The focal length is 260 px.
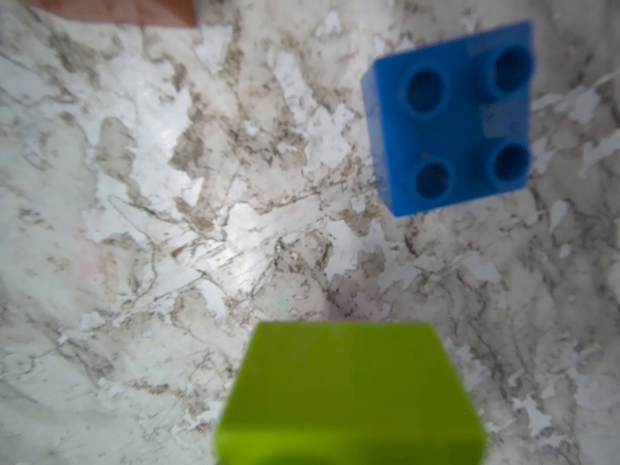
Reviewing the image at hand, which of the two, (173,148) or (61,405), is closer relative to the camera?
(173,148)

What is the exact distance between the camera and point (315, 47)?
66 millimetres

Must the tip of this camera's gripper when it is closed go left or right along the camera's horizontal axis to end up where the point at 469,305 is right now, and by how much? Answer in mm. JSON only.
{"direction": "right", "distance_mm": 49}

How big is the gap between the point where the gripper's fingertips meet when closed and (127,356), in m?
0.076

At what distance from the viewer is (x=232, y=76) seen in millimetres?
70

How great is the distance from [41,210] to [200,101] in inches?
2.31

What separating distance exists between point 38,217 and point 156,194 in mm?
37

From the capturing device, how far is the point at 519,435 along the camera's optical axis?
110 mm

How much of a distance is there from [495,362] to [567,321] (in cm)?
2.9

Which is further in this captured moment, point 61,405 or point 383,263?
point 61,405

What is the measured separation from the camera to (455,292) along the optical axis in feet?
0.288

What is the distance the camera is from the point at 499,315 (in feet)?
0.295

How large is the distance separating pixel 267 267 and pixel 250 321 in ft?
0.070

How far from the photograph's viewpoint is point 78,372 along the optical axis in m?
0.106

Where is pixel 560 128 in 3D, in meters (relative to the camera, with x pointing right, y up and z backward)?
(0.072, 0.028, -0.069)

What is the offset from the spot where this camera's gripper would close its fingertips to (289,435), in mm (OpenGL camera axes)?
(-12, 18, 50)

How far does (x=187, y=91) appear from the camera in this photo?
0.071 m

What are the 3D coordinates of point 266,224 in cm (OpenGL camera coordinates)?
(-1.3, 0.2, -8.3)

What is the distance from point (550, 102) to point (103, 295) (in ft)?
0.487

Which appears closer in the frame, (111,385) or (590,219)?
(590,219)

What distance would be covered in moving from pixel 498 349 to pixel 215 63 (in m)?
0.130

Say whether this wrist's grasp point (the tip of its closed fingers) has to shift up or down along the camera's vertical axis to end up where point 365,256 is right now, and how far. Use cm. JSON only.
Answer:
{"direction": "up", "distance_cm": 4.3}

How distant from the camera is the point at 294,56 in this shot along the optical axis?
0.067 metres

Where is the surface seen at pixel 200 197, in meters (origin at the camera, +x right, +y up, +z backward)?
(-0.032, 0.010, -0.081)

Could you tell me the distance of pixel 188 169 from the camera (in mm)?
78
